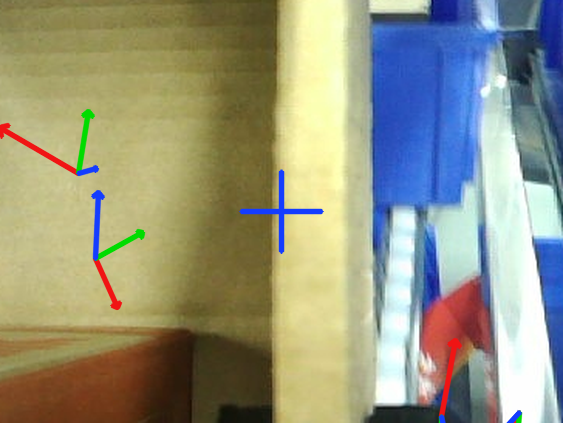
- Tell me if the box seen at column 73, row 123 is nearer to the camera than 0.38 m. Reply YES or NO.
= YES
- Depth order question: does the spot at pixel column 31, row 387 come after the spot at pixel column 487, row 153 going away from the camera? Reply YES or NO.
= NO
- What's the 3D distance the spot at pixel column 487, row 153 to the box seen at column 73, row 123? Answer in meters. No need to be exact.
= 0.54
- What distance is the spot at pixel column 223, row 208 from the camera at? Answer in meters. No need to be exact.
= 0.27
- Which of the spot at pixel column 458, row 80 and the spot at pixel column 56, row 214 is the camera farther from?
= spot at pixel column 458, row 80
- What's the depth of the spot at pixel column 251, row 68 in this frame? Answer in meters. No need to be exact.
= 0.26
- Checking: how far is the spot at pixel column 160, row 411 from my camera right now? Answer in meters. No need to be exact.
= 0.23
